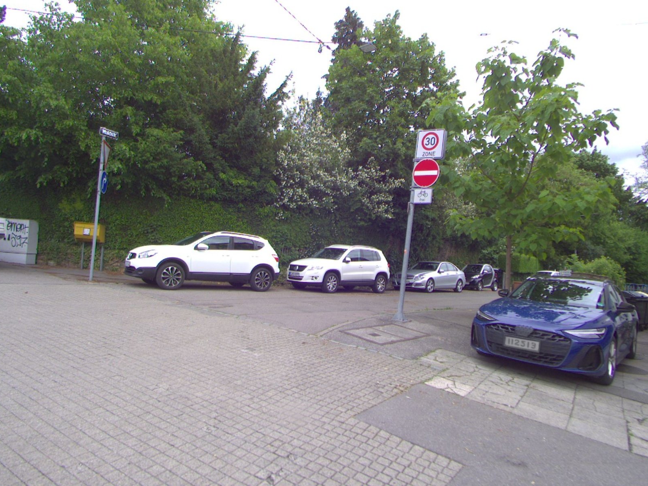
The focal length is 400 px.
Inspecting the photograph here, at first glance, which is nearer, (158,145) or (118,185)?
(158,145)

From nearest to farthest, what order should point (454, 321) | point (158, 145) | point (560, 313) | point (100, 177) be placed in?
1. point (560, 313)
2. point (454, 321)
3. point (100, 177)
4. point (158, 145)

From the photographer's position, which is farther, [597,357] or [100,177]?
[100,177]

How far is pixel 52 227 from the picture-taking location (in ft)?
44.6

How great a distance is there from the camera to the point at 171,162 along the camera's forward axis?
12.4 meters

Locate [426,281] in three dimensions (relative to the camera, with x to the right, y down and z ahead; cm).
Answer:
(438, 159, 1699)

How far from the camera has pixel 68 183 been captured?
1339 cm

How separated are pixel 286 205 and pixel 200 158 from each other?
3.33m

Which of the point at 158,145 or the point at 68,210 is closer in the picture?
the point at 158,145

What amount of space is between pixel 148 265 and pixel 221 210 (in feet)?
14.4

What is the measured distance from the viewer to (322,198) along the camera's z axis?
1590 centimetres

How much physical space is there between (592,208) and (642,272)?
137 feet

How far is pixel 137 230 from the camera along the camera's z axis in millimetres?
13428

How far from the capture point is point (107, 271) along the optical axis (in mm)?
13423

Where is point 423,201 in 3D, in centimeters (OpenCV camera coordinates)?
(211, -84, 843)

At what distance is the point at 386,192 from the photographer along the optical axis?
1588 centimetres

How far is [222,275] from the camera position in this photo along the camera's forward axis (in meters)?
11.0

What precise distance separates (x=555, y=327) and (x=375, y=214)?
445 inches

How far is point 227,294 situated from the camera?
10.5 meters

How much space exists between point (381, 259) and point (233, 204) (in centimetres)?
581

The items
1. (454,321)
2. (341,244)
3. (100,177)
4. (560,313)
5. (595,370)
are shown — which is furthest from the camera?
(341,244)

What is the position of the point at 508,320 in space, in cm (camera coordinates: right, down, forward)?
(269, 109, 579)

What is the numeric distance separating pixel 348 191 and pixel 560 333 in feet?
37.2
